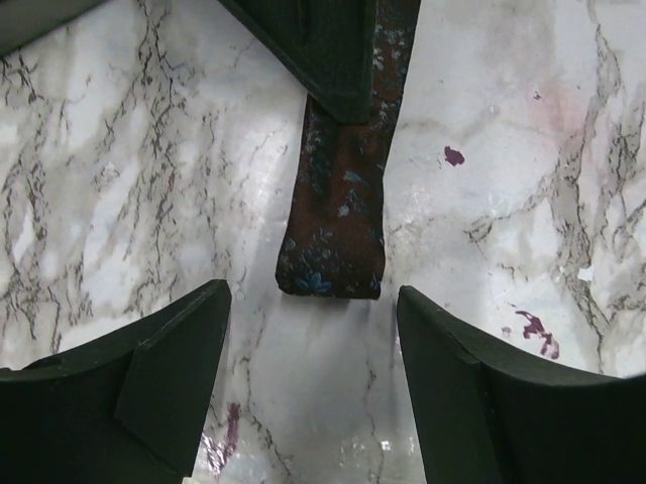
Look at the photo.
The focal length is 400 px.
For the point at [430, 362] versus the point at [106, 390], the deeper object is the point at [430, 362].
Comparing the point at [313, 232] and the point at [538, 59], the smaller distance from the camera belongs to the point at [313, 232].
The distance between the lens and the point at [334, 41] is 13.2 centimeters.
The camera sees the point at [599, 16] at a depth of 18.3 centimeters.
